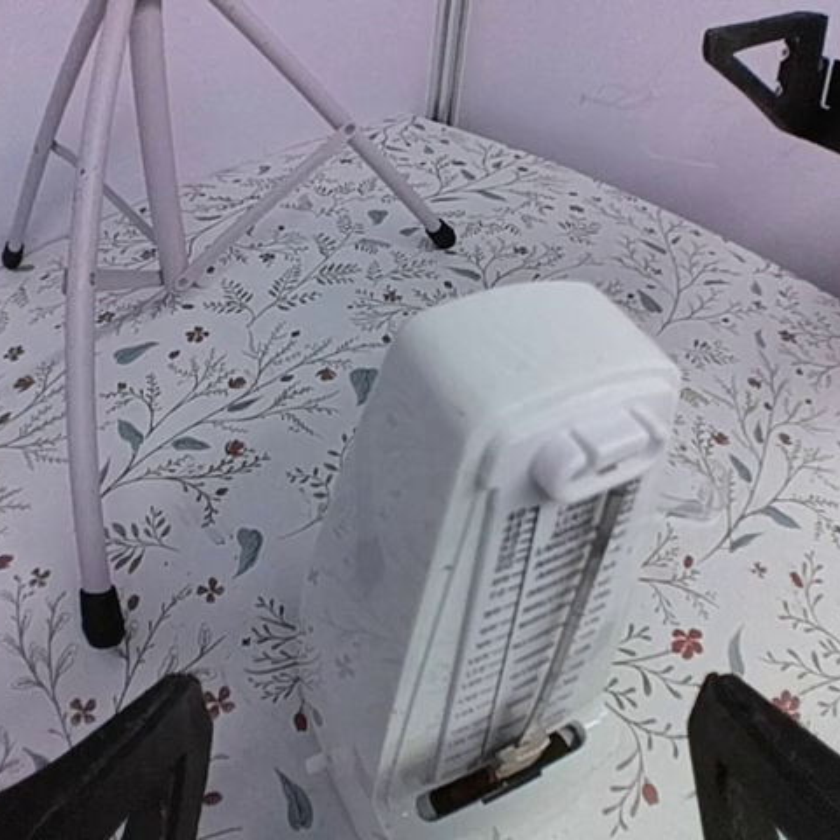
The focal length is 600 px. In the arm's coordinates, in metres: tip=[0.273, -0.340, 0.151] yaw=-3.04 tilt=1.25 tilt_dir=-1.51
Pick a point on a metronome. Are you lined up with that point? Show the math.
Metronome: at (497, 543)
Going straight down, the gripper lands at: (430, 759)
Error right in the picture ≈ 0.004 m
Error up in the picture ≈ 0.016 m
Picture right, in the arm's axes = (cos(yaw), sin(yaw)) = (cos(-3.04), sin(-3.04)) = (-0.995, -0.101)
Picture up, in the arm's axes = (-sin(yaw), cos(yaw)) = (0.101, -0.995)
Move = error right · picture right + error up · picture up = 0.004 · (-0.995, -0.101) + 0.016 · (0.101, -0.995) = (-0.002, -0.016) m
Goal = tip + move = (0.273, -0.340) + (-0.002, -0.016) = (0.271, -0.356) m
Length of the move = √((-0.002)² + (-0.016)²) = 0.016 m
Lined up (within 0.02 m)? 0.016 < 0.02, so yes
